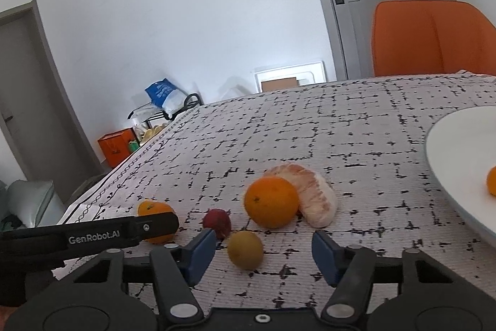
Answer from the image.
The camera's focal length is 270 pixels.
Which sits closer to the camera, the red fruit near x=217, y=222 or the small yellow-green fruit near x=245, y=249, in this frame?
the small yellow-green fruit

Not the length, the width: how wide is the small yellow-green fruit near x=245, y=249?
26mm

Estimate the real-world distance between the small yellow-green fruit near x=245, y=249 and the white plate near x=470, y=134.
231mm

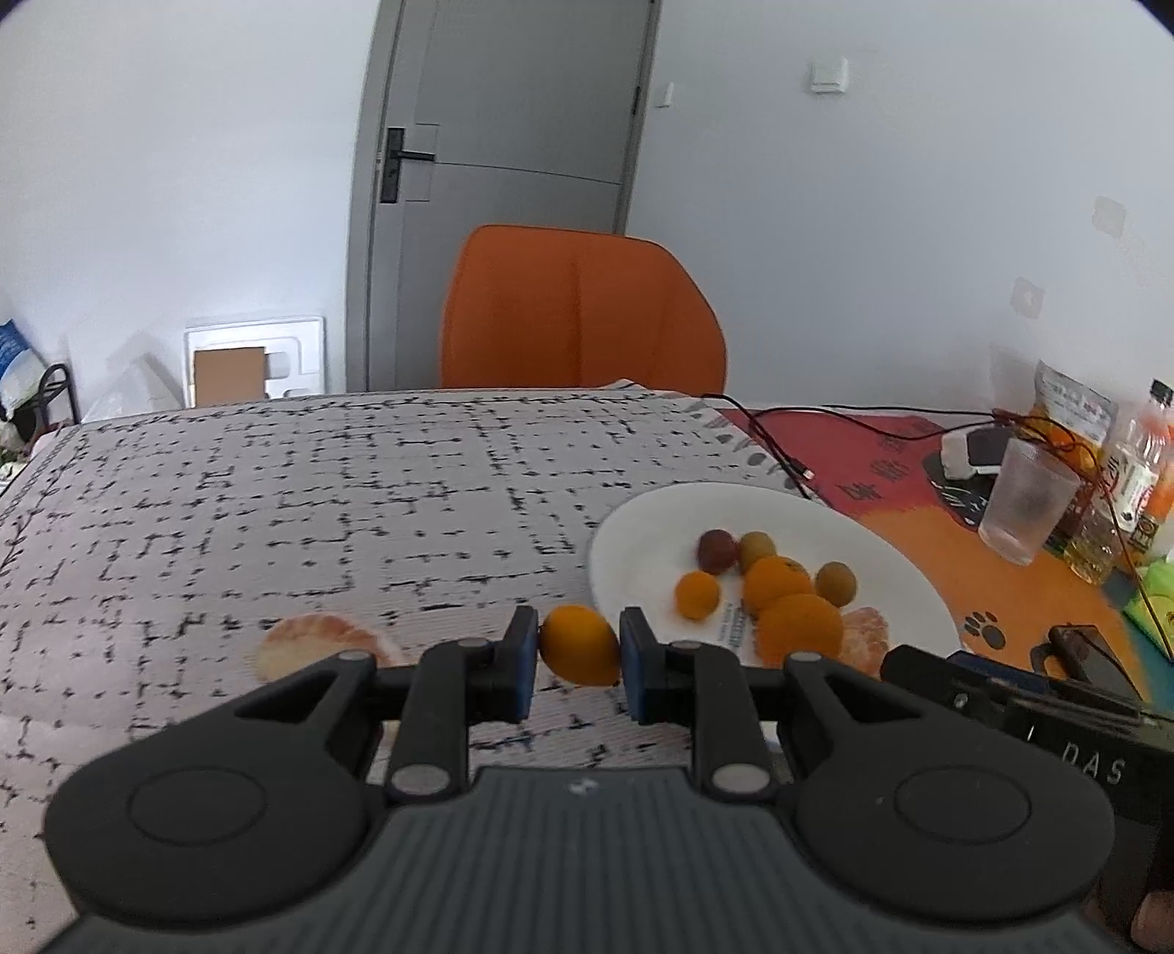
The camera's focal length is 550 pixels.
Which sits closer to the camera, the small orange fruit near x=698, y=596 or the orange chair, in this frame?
the small orange fruit

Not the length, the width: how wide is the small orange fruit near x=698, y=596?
24mm

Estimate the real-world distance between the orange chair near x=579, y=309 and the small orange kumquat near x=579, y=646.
758mm

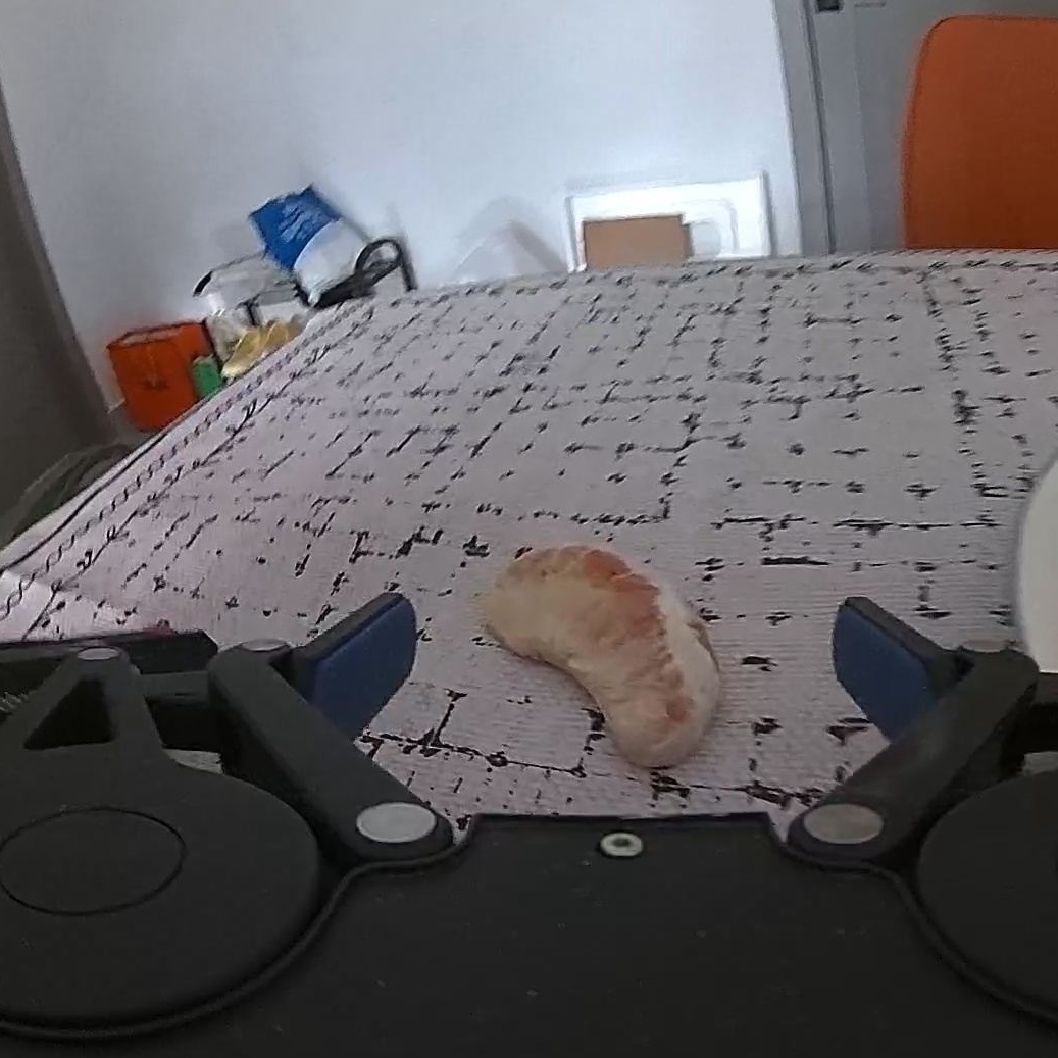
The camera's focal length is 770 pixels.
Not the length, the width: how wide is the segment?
38mm

